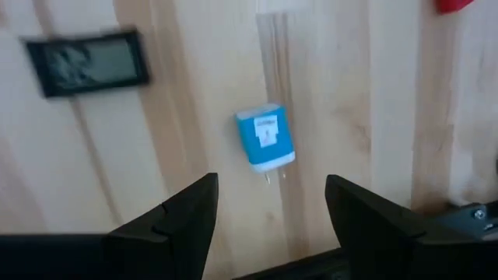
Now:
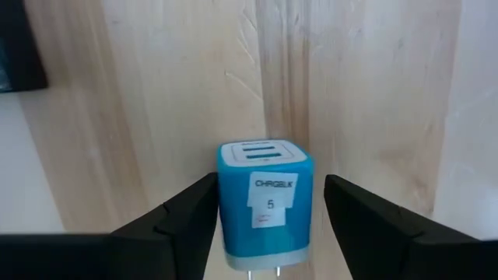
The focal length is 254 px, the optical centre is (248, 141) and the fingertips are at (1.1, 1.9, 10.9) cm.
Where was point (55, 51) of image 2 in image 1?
[156, 64]
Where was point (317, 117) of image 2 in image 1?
[296, 91]
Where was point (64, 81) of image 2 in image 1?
[161, 81]
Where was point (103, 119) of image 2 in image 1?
[181, 101]
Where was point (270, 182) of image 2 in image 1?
[264, 122]
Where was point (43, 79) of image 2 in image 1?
[152, 79]
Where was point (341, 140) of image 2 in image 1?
[311, 104]
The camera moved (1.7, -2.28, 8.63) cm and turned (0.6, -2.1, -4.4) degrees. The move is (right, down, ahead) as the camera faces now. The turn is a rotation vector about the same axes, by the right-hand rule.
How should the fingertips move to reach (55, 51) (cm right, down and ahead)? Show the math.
Match in image 1: (156, 64)
Lens distortion: small
Without the rotation = (156, 64) rotated by (-0.6, 2.1, 4.4) degrees = (173, 61)
Disparity in x = 173 - 55 = 118 px
Pixels from centre = 173 - 248 = -75 px
Depth = (focal length · move right - pixels from centre · move ahead) / disparity = (254 · 1.7 - (-75) · 8.63) / 118 = (431.8 - (-647.25)) / 118 = 1079.05 / 118 = 9.1 cm
Right of the camera ≈ -7.1 cm
Down from the camera ≈ -3.3 cm
From the fingertips = (right, down, depth) - fingertips = (-7.1, -3.3, 9.1) - (1.1, 1.9, 10.9) = (-8.2, -5.2, -1.8) cm
Between the fingers? no
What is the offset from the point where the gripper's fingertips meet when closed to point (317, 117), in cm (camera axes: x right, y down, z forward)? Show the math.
Match in image 1: (296, 91)
Lens distortion: small, but there's too little parallax to triangulate reliably
Depth ≈ 11.2 cm
Right of the camera = (x - centre x) · depth / focal length = (317 - 248) · 11.2 / 254 = 3.0 cm
Down from the camera = (y - centre y) · depth / focal length = (117 - 141) · 11.2 / 254 = -1.1 cm
From the fingertips = (right, down, depth) - fingertips = (3.0, -1.1, 11.2) - (1.1, 1.9, 10.9) = (1.9, -3.0, 0.3) cm
Between the fingers? no
